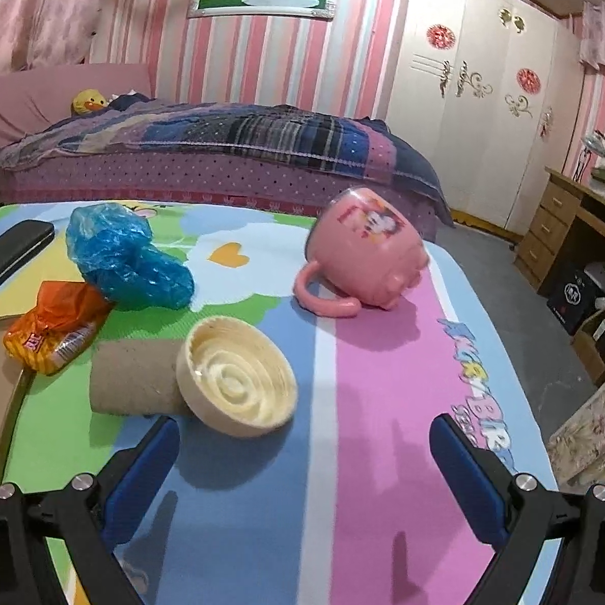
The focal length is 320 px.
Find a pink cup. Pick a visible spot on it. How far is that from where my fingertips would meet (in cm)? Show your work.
Where the fingertips would meet: pixel (305, 412), depth: about 12.9 cm
Pink cup: pixel (362, 245), depth: about 20.1 cm
Ahead = object depth - fingertip depth = 20.1 - 12.9 = 7.2 cm
Right of the fingertips: about 3.8 cm
Down from the fingertips: about -9.0 cm
Distance = sqrt(ahead^2 + right^2 + down^2) = sqrt(7.2^2 + 3.8^2 + (-9.0)^2) = 12.1 cm
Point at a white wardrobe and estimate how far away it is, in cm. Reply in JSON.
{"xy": [486, 91], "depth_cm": 148.9}
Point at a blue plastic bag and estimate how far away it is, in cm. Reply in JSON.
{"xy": [116, 256], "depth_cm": 16.7}
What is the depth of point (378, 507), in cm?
12.4
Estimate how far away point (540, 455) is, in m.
0.15
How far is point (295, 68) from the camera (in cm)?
205.3
